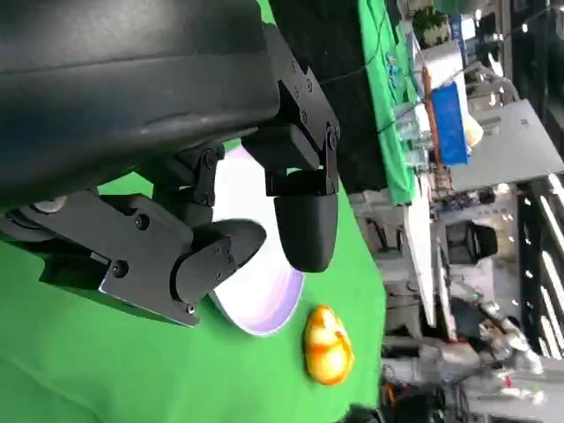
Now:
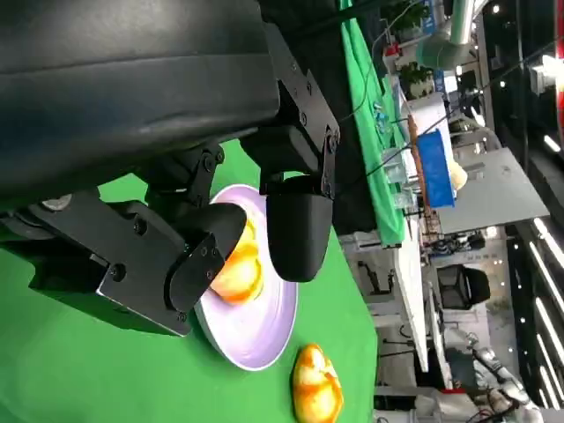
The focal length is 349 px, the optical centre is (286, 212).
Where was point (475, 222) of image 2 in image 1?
[487, 179]
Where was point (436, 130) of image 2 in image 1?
[452, 84]
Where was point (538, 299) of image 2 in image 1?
[545, 253]
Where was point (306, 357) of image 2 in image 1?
[317, 318]
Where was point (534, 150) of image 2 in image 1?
[554, 100]
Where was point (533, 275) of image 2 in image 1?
[542, 229]
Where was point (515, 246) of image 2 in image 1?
[526, 200]
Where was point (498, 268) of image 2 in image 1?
[507, 223]
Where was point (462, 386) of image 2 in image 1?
[465, 336]
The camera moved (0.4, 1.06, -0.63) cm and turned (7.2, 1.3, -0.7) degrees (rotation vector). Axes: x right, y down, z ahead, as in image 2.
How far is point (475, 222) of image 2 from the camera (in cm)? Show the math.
Same point in image 1: (487, 179)
Lens distortion: small
Without the rotation = (487, 179) rotated by (-7.2, -1.3, 0.7) degrees = (476, 225)
Shift in y = 225 - 222 = 3 px, too small to triangulate
Estimated depth ~ 129.4 cm
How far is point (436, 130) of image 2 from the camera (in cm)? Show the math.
Same point in image 1: (452, 84)
Lens distortion: small
Without the rotation = (452, 84) rotated by (-7.2, -1.3, 0.7) degrees = (438, 135)
Shift in y = 135 - 130 = 5 px, too small to triangulate
Estimated depth ~ 99.7 cm
